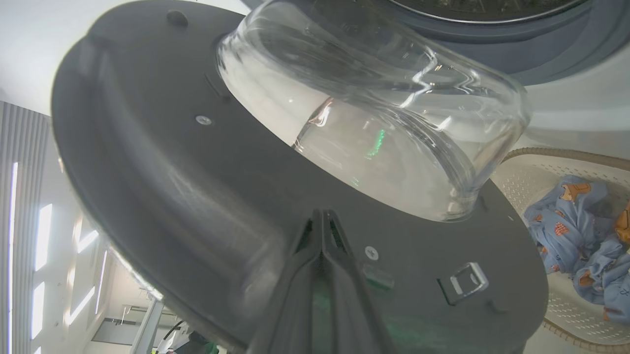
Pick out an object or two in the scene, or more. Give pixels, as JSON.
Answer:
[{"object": "glass bowl", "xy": [373, 123]}, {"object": "small metal latch", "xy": [464, 280]}]

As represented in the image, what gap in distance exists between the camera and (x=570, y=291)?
14.31 inches
